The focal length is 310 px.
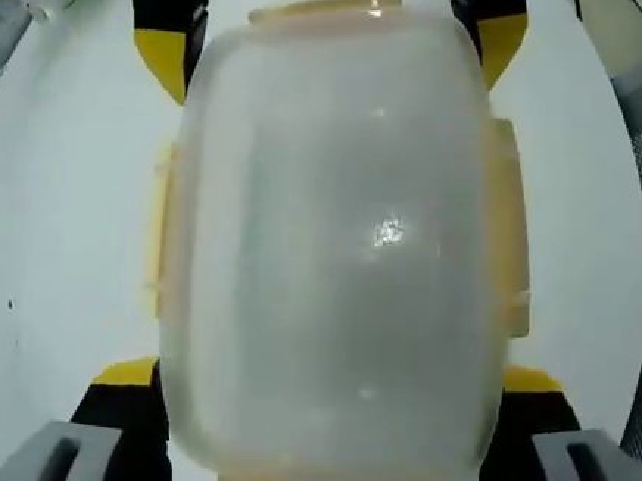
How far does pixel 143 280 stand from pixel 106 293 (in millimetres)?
45

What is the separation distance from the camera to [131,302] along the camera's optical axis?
0.185 m

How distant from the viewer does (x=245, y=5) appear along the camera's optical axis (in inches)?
7.94

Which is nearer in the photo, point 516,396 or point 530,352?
point 516,396

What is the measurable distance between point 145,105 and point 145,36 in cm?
15.6

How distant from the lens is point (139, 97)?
21.1 centimetres

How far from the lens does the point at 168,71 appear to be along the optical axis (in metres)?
0.096

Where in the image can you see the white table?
(55,225)

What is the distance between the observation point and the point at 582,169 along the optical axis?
0.132 metres

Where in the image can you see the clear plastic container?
[343, 240]

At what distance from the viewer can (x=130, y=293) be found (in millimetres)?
186

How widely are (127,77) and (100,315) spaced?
0.212 m

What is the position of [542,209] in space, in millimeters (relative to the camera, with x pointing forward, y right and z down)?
(137, 119, -15)

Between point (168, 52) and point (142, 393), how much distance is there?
11.3 cm

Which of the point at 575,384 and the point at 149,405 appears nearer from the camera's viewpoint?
the point at 149,405

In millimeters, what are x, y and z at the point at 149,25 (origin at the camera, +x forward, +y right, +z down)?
(76, -61, -72)

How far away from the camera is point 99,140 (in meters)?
0.217

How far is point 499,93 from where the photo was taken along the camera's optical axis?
149 millimetres

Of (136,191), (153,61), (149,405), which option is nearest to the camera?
(149,405)
